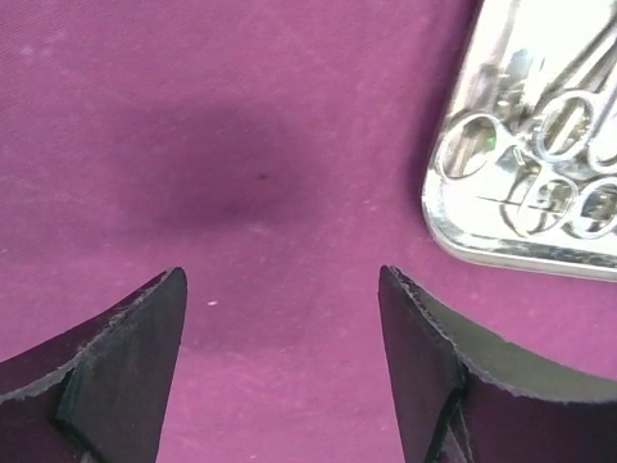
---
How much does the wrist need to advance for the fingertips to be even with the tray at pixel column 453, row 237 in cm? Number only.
3
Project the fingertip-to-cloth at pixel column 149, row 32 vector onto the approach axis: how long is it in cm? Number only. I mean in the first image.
5
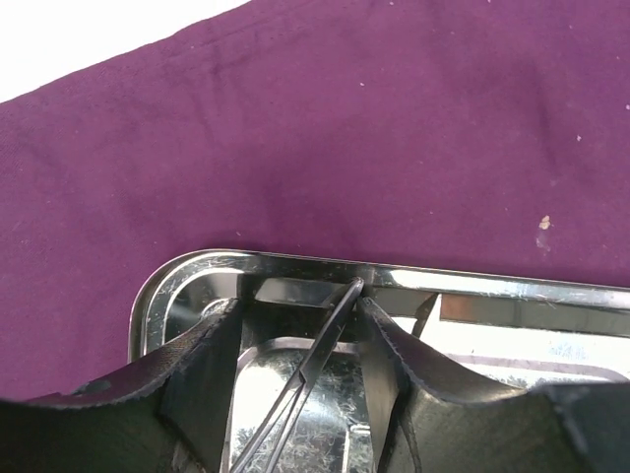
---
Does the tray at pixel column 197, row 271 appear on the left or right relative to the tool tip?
left
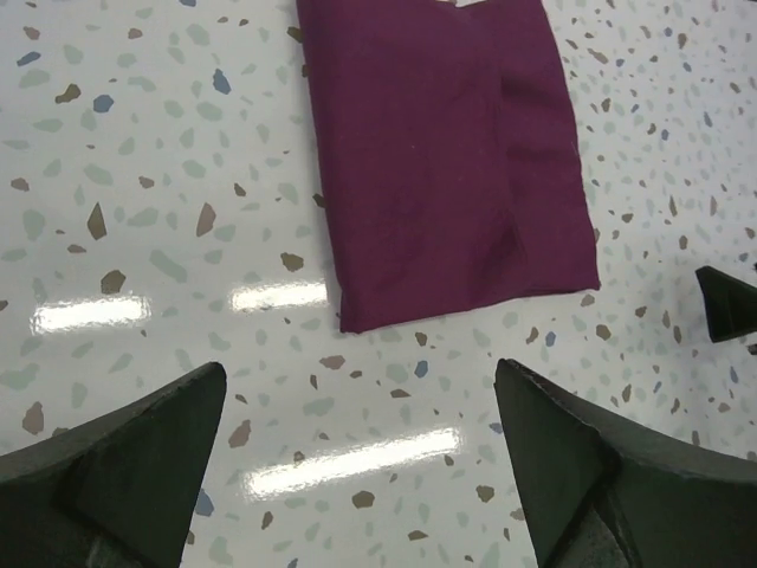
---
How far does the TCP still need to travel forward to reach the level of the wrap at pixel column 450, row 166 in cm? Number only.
27
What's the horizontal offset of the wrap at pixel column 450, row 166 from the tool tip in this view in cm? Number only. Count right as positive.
+7
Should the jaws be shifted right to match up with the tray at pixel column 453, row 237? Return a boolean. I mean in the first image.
True
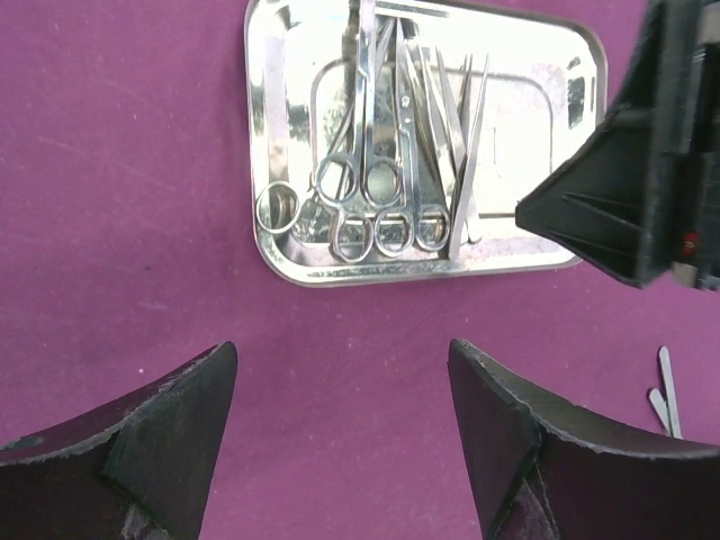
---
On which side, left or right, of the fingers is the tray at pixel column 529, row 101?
right
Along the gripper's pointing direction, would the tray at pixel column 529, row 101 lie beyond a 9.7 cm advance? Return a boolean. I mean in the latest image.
True
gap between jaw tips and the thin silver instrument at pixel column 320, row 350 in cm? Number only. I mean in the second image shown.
2
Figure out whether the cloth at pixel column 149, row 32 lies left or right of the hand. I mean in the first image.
left
